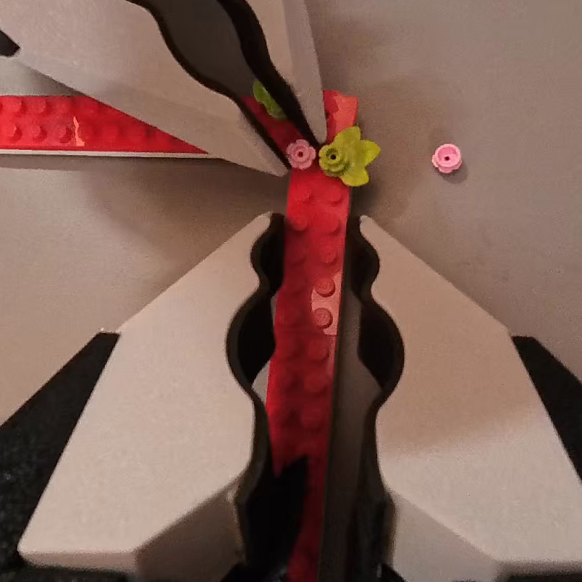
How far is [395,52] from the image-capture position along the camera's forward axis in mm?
167

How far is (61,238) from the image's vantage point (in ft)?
0.57

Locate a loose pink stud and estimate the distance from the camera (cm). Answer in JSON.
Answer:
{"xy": [446, 158], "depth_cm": 15.6}

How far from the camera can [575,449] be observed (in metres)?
0.07

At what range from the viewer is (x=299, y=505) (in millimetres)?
139

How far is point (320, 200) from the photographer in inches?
5.92

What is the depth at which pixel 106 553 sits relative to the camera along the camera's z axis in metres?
0.07

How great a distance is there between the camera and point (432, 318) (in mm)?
98

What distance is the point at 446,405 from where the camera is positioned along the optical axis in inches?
3.22

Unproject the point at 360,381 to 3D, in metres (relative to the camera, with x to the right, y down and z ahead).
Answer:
(0.019, 0.023, 0.151)
